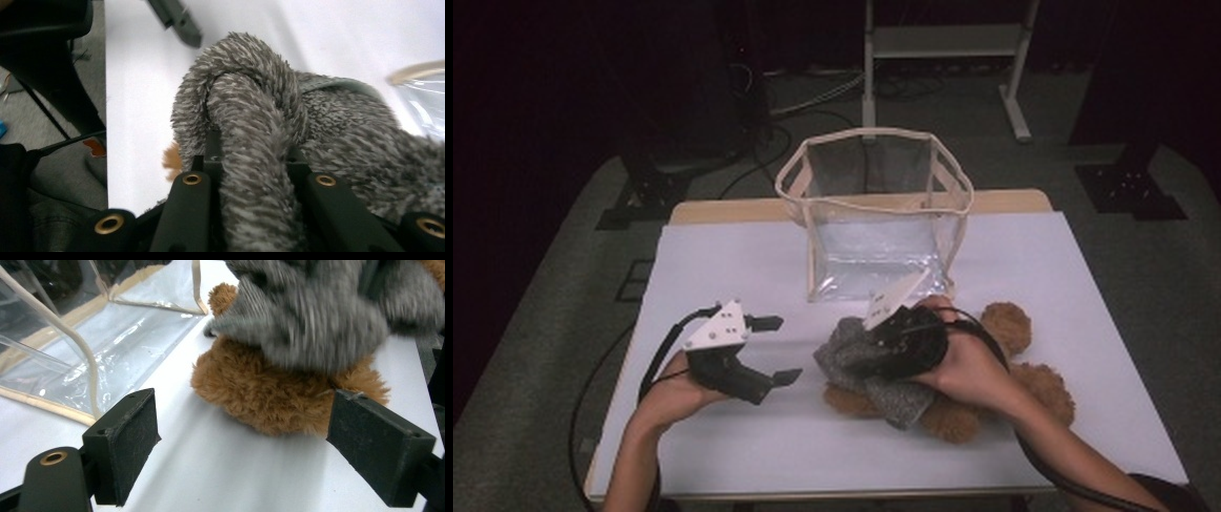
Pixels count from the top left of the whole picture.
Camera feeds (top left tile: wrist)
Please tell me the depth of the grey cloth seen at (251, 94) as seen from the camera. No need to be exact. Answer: approx. 9 centimeters
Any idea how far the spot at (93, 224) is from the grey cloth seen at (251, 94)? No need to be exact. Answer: approx. 6 centimeters
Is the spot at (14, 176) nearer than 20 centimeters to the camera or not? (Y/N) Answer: N
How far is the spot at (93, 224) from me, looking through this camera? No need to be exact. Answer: approx. 6 centimeters
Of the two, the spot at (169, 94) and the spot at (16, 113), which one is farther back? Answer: the spot at (16, 113)
